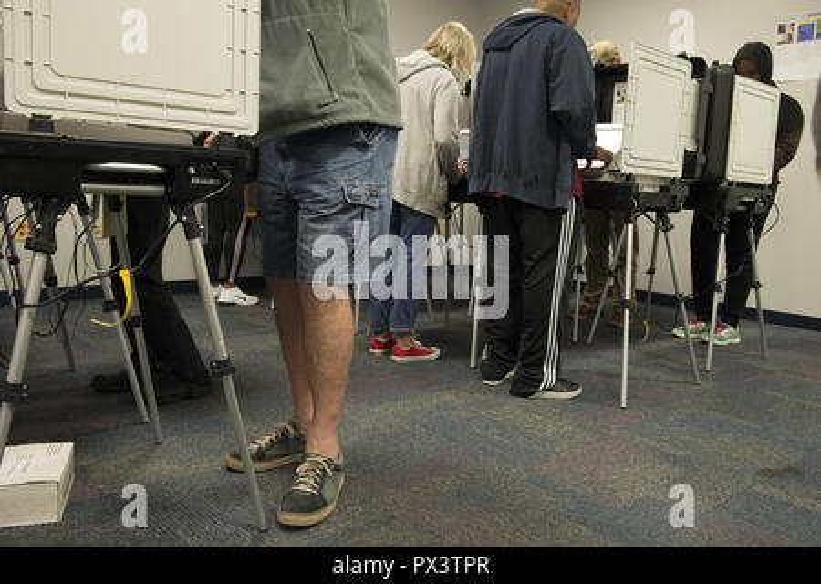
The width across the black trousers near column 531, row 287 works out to 0.32 meters.
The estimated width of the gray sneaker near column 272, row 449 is 0.10 meters.
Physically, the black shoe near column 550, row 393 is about 0.28 meters in length.
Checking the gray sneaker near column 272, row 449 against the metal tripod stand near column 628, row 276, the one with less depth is the gray sneaker.
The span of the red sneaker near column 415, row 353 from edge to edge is 0.09 meters.
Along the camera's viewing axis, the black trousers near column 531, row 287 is 3.84 meters out.
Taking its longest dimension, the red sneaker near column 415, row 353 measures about 0.23 meters.
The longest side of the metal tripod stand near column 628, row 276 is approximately 0.86 meters.
